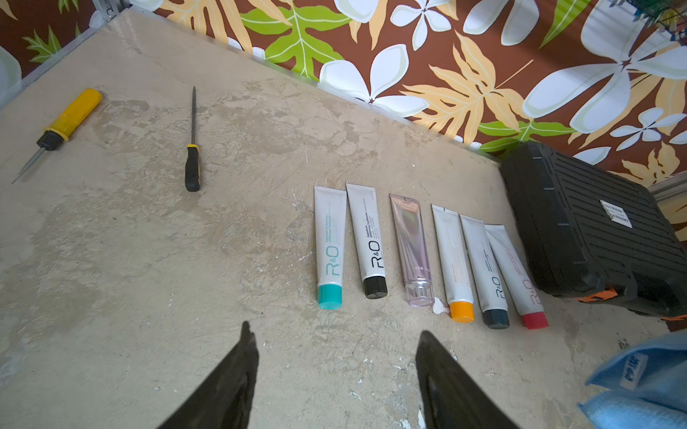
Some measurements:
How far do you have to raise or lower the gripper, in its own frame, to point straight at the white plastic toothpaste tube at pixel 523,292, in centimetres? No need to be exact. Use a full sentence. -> The up/down move of the end effector in its own frame that lines it up with the white plastic toothpaste tube at pixel 523,292 is 18 cm down.
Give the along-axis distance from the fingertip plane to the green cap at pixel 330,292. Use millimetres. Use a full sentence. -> Measured along the approach axis, the fingertips are short of the green cap at pixel 330,292 by 138 mm.
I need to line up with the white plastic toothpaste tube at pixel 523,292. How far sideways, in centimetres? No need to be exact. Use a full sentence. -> The left-right offset of the white plastic toothpaste tube at pixel 523,292 with respect to the end effector is 28 cm right.
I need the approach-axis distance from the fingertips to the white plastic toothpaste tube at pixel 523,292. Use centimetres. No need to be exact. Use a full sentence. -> Ignoring sideways offset, the white plastic toothpaste tube at pixel 523,292 is ahead of the fingertips along the approach axis by 21 cm.
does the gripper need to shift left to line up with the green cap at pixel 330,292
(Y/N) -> Y
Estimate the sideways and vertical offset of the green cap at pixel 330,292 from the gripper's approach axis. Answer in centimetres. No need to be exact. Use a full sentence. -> In the gripper's frame, pointing the fingers straight at the green cap at pixel 330,292 calls for a shift of 1 cm left and 11 cm down.
